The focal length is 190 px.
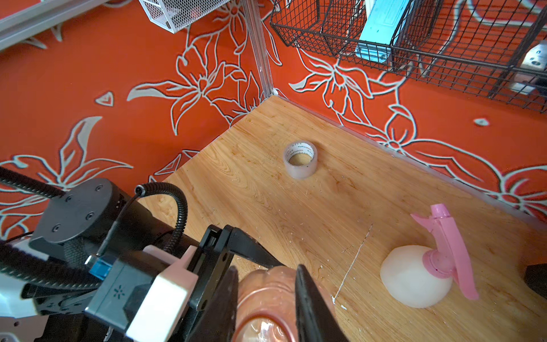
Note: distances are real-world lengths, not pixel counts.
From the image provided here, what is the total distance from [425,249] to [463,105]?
282 millimetres

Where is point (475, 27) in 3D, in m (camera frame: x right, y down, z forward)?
(0.319, -0.199, 0.292)

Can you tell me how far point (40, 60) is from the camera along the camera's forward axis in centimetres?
39.0

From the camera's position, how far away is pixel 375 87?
47.0 centimetres

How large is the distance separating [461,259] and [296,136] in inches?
18.52

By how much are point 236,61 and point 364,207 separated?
0.592 metres

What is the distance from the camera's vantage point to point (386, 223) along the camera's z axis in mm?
418

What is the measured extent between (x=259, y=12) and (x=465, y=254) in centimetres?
71.5

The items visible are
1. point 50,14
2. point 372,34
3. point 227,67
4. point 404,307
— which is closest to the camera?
point 372,34

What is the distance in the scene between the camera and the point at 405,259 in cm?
29.0

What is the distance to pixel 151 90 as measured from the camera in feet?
1.790

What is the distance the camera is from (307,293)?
7.6cm

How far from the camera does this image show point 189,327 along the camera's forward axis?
0.511 feet

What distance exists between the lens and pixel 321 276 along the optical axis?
38.9cm

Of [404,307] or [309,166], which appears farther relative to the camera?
[309,166]

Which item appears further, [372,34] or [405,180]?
[405,180]

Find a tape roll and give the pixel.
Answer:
(301, 160)

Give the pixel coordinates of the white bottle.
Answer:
[415, 275]

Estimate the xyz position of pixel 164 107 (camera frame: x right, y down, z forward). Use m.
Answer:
(-0.317, -0.170, 0.591)

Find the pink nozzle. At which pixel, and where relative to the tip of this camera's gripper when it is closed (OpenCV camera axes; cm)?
(449, 245), offset (20.2, 3.1, 11.7)
